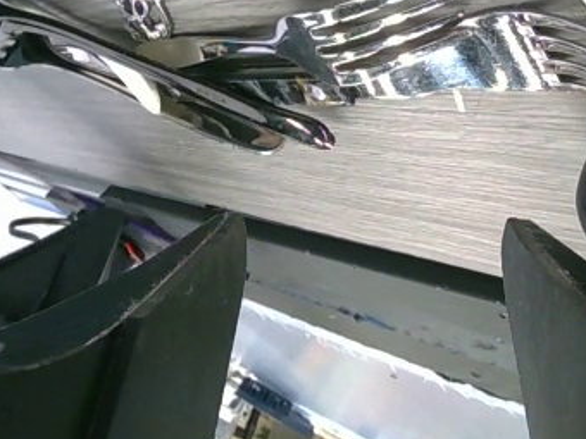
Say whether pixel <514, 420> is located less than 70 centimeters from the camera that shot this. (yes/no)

yes

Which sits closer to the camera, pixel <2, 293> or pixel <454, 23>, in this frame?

pixel <454, 23>

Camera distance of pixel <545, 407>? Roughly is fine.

approx. 11 centimeters

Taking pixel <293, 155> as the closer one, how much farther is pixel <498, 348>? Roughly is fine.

approx. 4 centimeters

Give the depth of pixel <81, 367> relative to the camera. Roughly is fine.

approx. 7 centimeters

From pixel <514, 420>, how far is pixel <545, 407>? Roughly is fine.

approx. 32 centimeters

